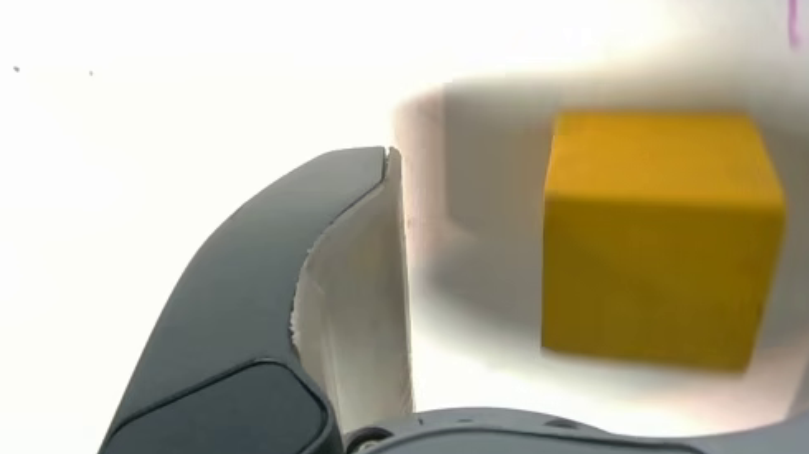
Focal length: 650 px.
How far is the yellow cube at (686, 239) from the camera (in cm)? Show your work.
True size: about 4.0 cm
Edge pixels: (543, 233), (779, 244)
Size in the image = sqrt((779 - 543)^2 + (244 - 233)^2) = 236 px
Distance = focal length * true size / size in the image = 650 * 4.0 / 236 = 11.0 cm
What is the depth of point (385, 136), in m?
0.173
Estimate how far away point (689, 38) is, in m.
0.141
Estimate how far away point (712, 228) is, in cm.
11.2
